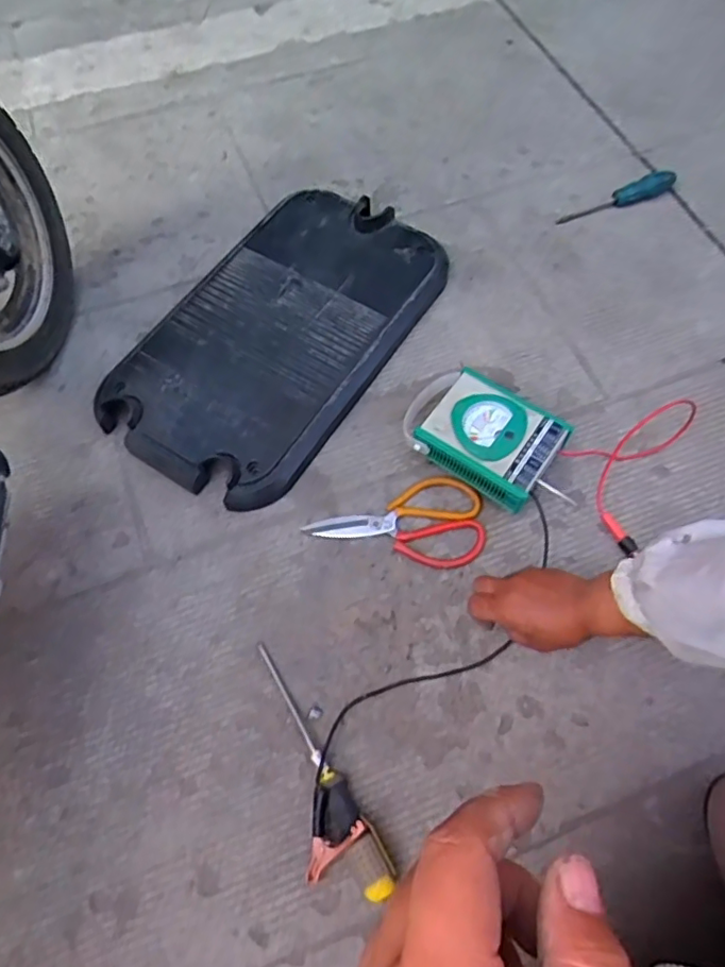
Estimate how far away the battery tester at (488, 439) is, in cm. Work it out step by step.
Edge pixels: (408, 408), (571, 501)
Real span across the view: about 22.1 cm
Span in the image = sqrt((571 - 408)^2 + (501 - 408)^2) = 188 px
Focal length: about 610 px
Depth = focal length * real span / span in the image = 610 * 22.1 / 188 = 71.7 cm
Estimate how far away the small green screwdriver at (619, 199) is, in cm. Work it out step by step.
Edge pixels: (560, 224), (673, 171)
Real span across the view: about 19.3 cm
Span in the image = sqrt((673 - 560)^2 + (224 - 171)^2) = 125 px
Depth = focal length * real span / span in the image = 610 * 19.3 / 125 = 94.2 cm
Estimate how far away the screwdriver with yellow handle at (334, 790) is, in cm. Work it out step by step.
Edge pixels: (258, 644), (385, 900)
Real span across the view: about 27.7 cm
Span in the image = sqrt((385 - 258)^2 + (900 - 644)^2) = 286 px
Depth = focal length * real span / span in the image = 610 * 27.7 / 286 = 59.1 cm
